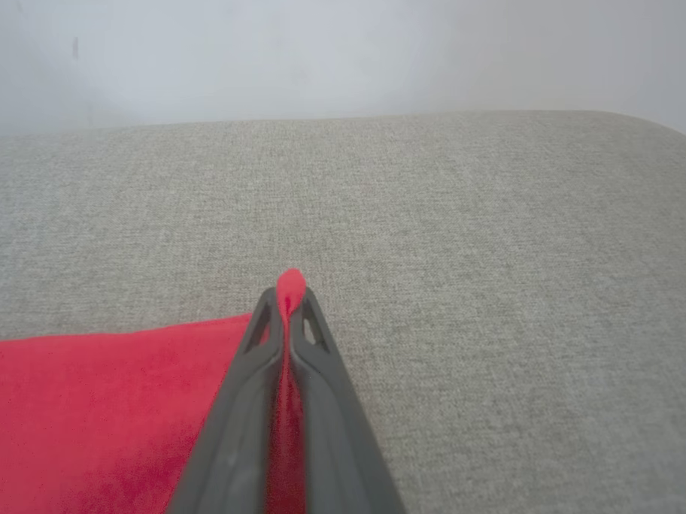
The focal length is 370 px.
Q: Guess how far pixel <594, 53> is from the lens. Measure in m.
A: 0.392 m
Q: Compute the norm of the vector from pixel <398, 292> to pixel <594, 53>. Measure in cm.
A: 39.8 cm
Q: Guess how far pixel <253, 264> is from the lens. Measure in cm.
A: 14.4 cm
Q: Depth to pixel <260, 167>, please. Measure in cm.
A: 19.4 cm
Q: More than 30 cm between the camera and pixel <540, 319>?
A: No
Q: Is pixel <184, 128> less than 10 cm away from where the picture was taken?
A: No
